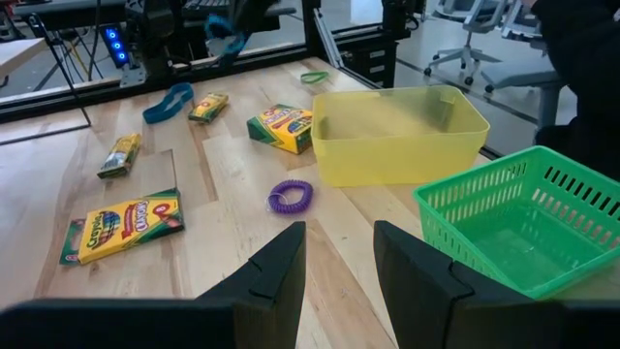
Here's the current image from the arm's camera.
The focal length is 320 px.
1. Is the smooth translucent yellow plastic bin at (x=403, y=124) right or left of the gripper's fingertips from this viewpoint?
right
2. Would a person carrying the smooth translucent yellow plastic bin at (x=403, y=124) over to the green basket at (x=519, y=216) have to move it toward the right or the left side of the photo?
right
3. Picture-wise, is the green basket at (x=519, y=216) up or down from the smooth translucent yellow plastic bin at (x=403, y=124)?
down
